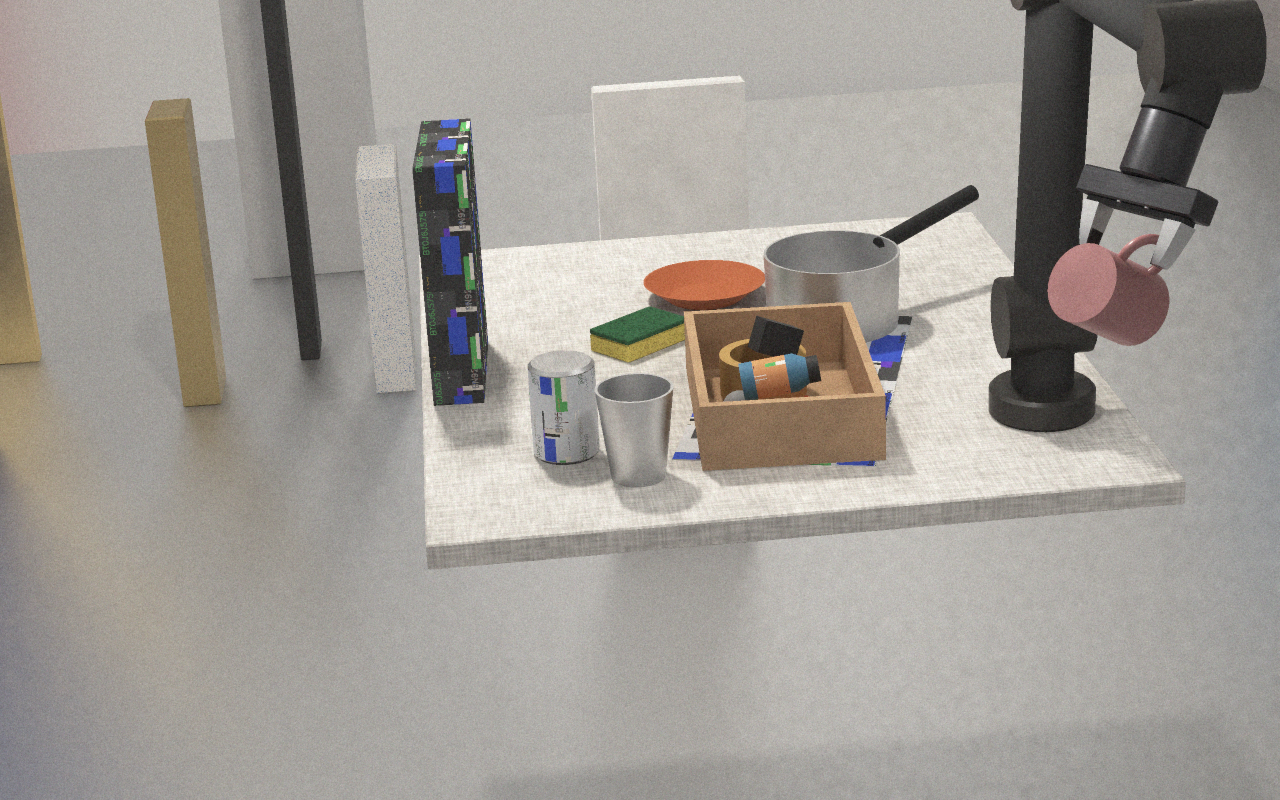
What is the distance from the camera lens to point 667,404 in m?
2.378

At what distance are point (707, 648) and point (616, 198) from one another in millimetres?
805

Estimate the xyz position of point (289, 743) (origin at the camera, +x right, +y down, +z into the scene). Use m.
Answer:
(-0.556, 0.545, 3.560)

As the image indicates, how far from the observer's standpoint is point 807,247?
288.0cm

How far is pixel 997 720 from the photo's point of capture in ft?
11.550

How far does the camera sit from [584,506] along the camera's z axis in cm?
236.7

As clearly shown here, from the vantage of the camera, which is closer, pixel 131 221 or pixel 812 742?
pixel 812 742

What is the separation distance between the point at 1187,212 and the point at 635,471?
645 millimetres

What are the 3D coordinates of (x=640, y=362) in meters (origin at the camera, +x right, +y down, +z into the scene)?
(0.001, -0.046, 2.745)

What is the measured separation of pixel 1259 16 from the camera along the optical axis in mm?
2127

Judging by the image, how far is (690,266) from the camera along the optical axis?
9.872 ft

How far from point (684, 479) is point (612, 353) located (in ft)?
1.244

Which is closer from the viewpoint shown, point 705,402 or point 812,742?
point 705,402

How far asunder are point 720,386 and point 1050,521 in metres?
1.715

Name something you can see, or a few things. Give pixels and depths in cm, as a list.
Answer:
- pot (850, 255): 288.2 cm
- bottle (778, 375): 247.8 cm

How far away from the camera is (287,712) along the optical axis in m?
3.652

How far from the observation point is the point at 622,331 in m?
2.765
